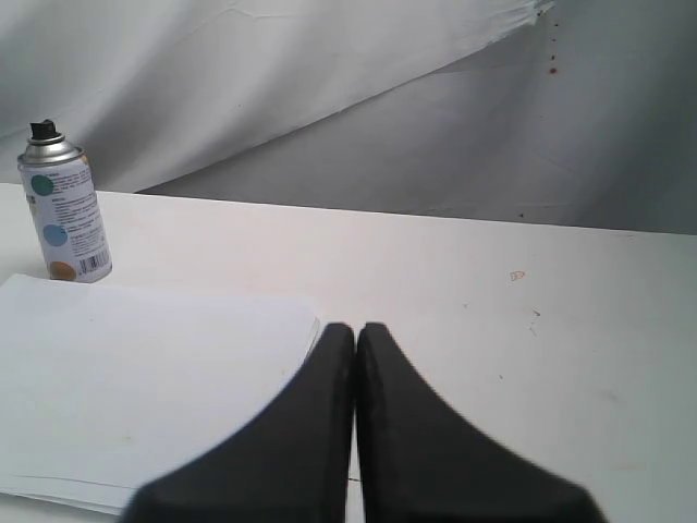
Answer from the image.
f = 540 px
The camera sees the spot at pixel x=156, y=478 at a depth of 33 cm.
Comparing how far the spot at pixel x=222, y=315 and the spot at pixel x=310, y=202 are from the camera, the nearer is the spot at pixel x=222, y=315.
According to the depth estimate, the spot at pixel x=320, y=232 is 65 cm from the camera.
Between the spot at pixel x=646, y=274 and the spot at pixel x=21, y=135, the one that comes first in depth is the spot at pixel x=646, y=274.
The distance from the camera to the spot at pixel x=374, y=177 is 102 cm.
